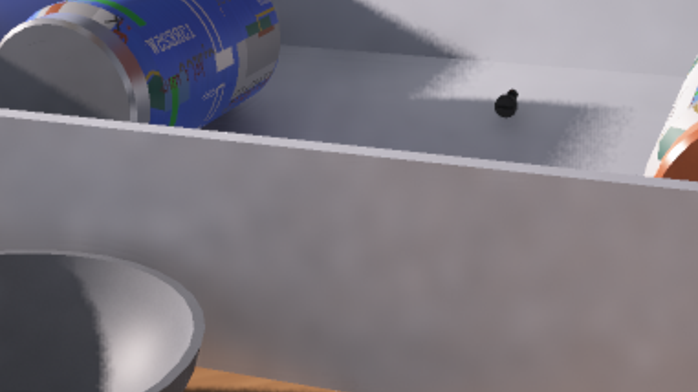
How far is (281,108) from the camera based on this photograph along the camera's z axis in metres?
0.646

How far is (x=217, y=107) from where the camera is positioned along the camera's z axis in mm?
580

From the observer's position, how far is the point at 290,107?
2.128 feet

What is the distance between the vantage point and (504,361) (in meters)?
0.350

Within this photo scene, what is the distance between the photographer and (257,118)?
631 millimetres

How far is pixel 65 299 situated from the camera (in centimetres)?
37.9

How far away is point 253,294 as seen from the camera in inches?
14.67

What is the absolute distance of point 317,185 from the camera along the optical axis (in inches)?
13.89

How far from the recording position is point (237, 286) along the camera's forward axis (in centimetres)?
37.4
